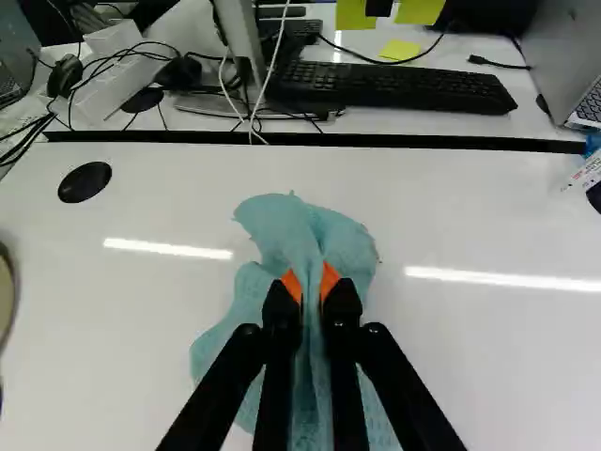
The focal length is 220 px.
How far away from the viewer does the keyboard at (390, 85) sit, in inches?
15.7 in.

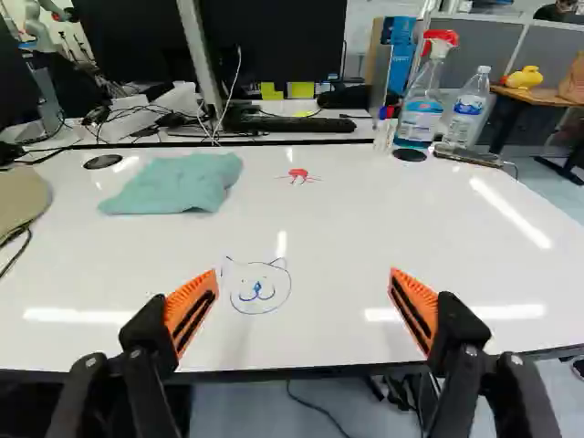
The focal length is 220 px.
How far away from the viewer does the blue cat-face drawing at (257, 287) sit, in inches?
10.9 in.

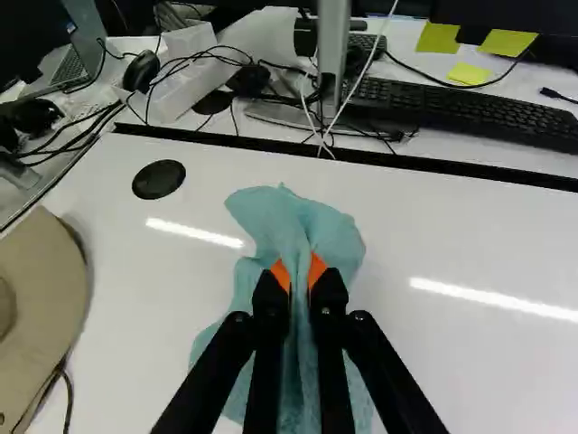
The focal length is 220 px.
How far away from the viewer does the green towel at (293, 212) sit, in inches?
6.7 in.

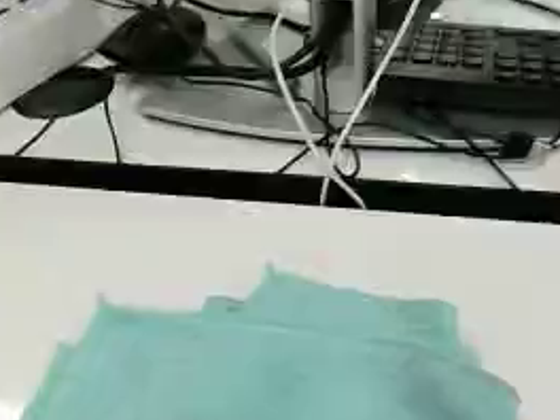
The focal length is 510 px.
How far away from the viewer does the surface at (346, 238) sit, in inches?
12.9 in.

